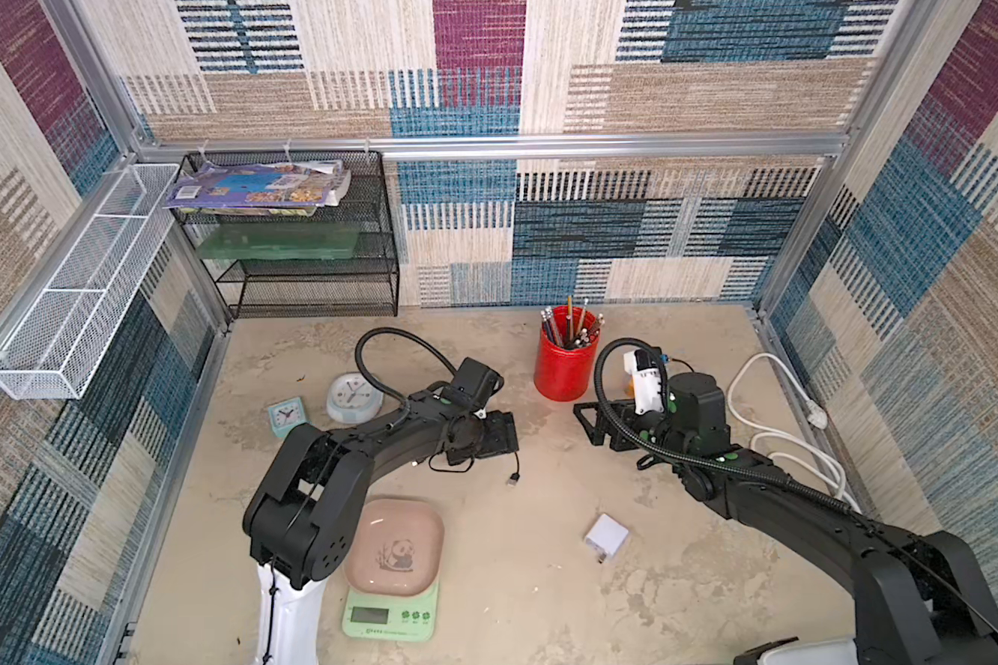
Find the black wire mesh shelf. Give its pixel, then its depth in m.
(342, 255), 0.962 m
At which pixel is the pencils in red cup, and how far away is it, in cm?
(569, 332), 103.6 cm
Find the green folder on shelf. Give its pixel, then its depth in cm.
(225, 240), 101.5 cm
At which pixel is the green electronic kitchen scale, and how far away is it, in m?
(416, 614), 0.817 m
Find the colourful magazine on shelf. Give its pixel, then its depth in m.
(262, 185), 0.843 m
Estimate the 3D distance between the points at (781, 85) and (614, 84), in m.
0.27
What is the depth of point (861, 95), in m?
0.91
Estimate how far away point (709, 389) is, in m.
0.69
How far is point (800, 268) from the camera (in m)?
1.15
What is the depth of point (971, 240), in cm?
75.2
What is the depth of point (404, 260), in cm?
116.6
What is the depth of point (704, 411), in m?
0.68
